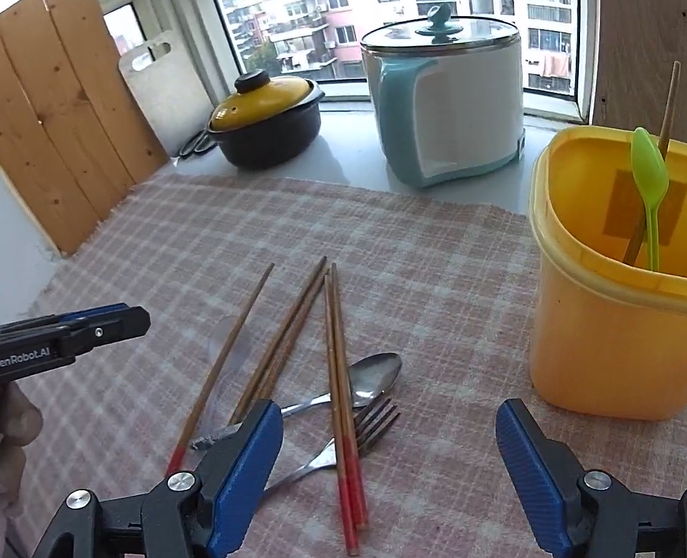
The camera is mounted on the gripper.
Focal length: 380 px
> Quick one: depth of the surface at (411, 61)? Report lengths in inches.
11.3in
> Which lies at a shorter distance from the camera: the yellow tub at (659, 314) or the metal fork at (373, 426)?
the yellow tub
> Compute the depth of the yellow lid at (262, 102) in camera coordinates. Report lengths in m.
0.449m
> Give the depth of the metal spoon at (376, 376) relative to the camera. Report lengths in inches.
9.7in
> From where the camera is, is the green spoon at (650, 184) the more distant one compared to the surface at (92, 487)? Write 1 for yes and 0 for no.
0
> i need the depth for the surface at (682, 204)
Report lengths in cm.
15.8cm
